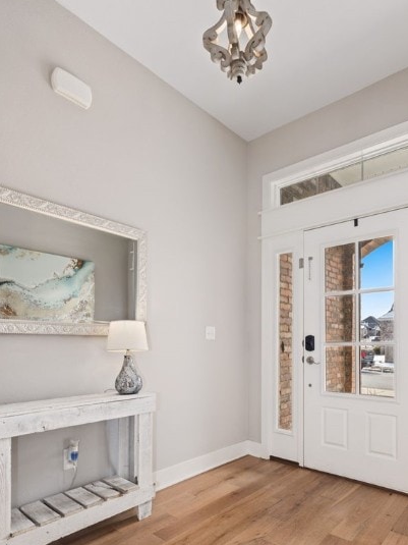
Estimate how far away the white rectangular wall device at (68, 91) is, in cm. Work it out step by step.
Edge pixels: (50, 75), (92, 100)
True size ~ 30.7 cm
Apparent size = sqrt((92 - 50)**2 + (100 - 75)**2) = 49 px
Focal length ~ 360 px
Depth = focal length * true size / apparent size = 360 * 30.7 / 49 = 225.6 cm
